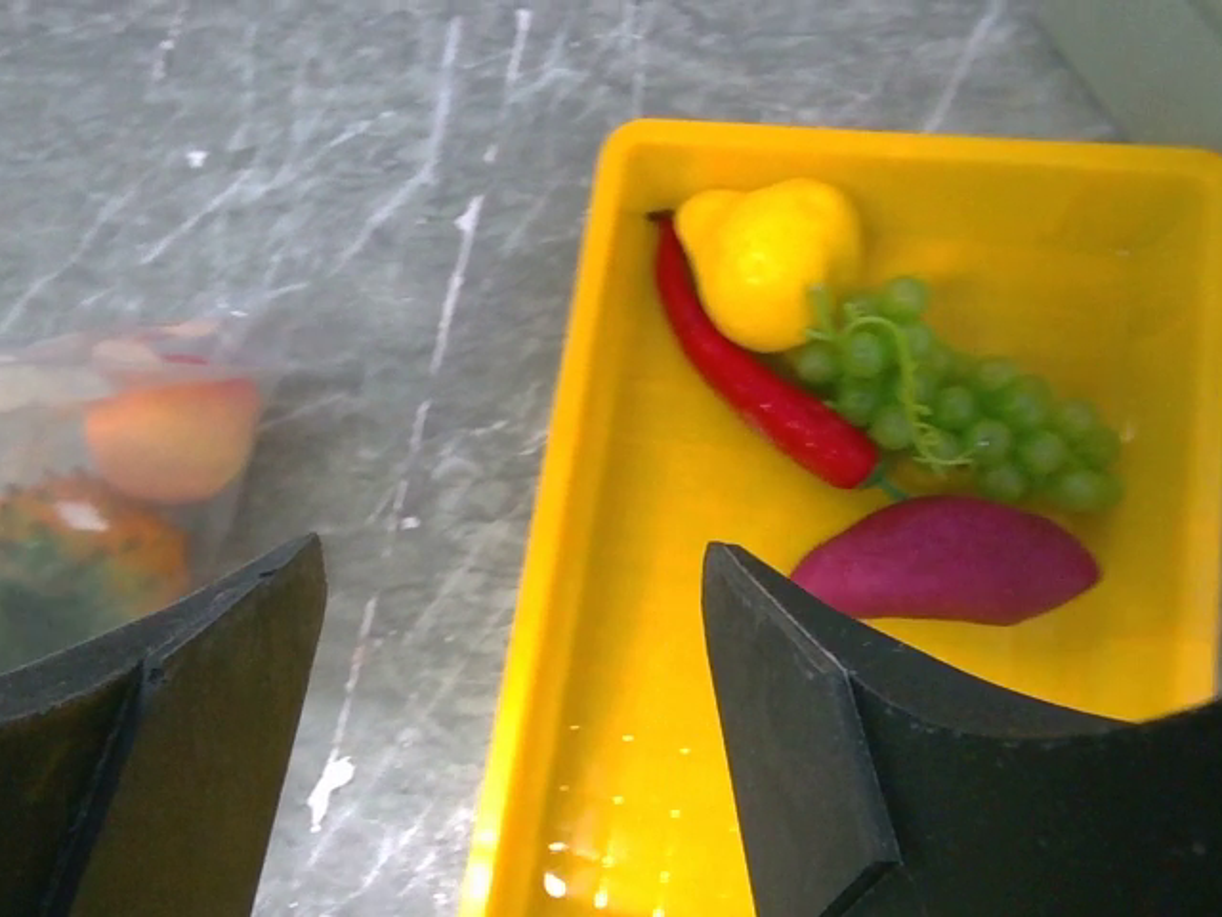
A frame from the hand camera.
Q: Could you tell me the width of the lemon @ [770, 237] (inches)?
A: 2.8
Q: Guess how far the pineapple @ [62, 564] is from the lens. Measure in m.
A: 0.349
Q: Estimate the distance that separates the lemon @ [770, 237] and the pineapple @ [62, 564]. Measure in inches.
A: 12.9
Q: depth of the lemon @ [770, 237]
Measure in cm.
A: 33.8
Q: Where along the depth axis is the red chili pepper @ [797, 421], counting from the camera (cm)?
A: 35.5
